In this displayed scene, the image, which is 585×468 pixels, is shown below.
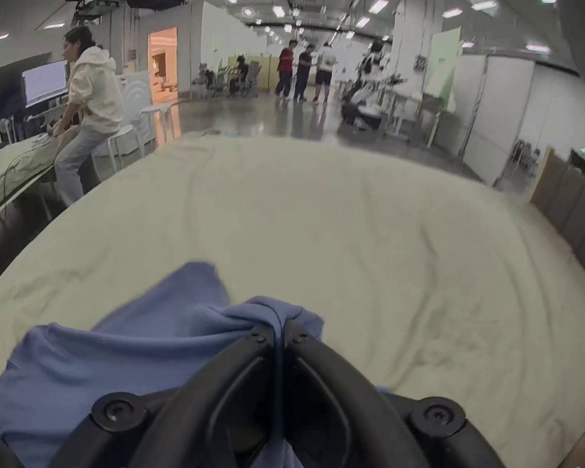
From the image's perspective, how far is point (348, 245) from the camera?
0.405 meters

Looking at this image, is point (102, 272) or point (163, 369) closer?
point (163, 369)

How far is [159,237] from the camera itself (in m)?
0.367

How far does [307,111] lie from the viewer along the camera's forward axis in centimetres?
417.0

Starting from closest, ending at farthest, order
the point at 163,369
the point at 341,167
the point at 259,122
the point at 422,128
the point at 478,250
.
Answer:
the point at 163,369 < the point at 478,250 < the point at 341,167 < the point at 259,122 < the point at 422,128

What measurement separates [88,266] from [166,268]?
16.3 cm

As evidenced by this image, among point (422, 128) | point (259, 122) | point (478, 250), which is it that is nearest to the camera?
point (478, 250)

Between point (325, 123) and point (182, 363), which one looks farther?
point (325, 123)

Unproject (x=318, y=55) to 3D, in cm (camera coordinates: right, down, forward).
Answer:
(73.5, -461.8, 462.1)

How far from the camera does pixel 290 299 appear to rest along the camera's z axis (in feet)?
0.992

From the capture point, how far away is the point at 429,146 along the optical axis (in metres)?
3.116

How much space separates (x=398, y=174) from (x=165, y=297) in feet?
2.540

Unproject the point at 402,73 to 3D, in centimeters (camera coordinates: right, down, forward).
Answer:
(281.2, -396.3, 425.2)

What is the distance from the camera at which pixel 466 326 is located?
0.275 meters

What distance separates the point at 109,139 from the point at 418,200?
60.98 inches

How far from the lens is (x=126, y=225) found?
38.1 cm

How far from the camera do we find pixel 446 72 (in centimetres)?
241.3

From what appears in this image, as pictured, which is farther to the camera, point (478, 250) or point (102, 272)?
point (478, 250)

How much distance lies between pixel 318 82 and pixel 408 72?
7.730 ft

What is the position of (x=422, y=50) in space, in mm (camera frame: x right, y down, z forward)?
(3236, -4377, 3624)

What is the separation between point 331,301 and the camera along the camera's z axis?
30.7 cm

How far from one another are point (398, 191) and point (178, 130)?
10.413ft

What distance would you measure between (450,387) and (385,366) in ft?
0.352
